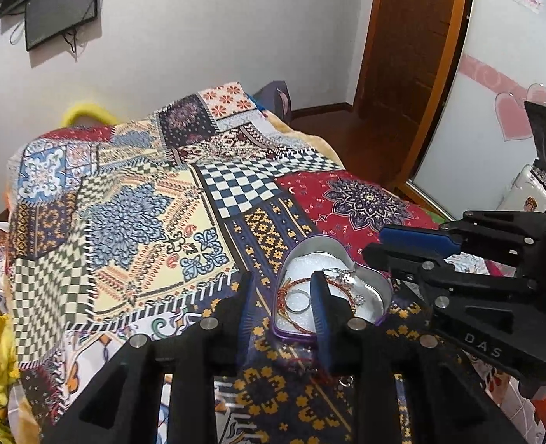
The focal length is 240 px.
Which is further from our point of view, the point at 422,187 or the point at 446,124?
the point at 422,187

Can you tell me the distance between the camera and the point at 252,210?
28.2 cm

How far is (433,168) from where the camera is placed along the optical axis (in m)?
0.975

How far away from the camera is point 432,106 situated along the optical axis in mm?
805

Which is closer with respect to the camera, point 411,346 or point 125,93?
point 411,346

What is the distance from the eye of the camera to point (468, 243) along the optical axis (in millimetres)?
114

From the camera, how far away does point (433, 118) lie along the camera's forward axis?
83.3 centimetres

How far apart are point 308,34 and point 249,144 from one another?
1.374 meters

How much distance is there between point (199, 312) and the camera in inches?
7.92

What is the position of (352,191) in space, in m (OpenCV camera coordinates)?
(0.105, -0.040, 0.301)

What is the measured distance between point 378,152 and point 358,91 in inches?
26.49

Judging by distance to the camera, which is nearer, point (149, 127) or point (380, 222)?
point (380, 222)

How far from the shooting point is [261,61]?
50.13 inches

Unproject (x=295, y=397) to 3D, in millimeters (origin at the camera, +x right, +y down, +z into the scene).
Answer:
(16, 136, 149)

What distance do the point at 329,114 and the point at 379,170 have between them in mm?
817

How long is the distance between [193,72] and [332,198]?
4.102ft

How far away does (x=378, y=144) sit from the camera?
1.647m

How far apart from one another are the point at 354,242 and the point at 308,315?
0.344 ft

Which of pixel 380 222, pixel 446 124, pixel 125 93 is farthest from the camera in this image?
pixel 125 93

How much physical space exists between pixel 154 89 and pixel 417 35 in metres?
1.738

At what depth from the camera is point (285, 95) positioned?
4.160 ft

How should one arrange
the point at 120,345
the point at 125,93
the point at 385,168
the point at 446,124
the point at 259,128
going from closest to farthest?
the point at 120,345
the point at 259,128
the point at 446,124
the point at 125,93
the point at 385,168

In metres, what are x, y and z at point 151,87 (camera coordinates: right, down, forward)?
(-0.659, -0.714, 1.012)
